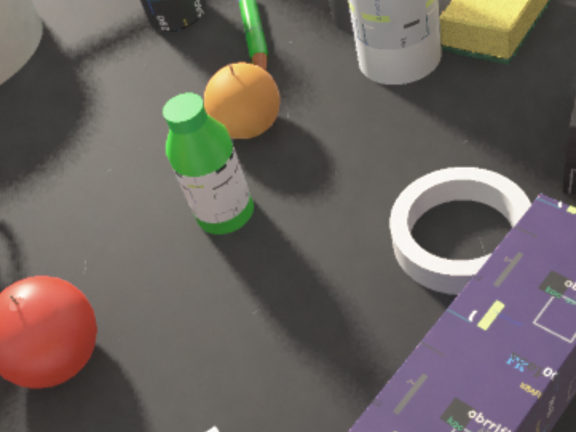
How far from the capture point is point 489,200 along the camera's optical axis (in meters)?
0.588

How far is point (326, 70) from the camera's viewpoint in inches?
28.86

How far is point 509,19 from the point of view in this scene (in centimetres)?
66.7

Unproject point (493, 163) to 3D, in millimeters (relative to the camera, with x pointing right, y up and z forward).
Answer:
(164, 42, 618)

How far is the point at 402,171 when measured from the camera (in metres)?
0.632

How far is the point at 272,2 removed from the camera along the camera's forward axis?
82.4cm

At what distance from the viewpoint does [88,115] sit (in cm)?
76.3

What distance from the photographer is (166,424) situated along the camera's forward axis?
526 millimetres

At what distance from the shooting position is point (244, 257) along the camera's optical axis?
0.607 m

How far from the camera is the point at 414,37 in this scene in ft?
2.175

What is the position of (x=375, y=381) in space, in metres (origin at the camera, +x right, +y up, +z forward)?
(0.059, -0.111, 0.516)
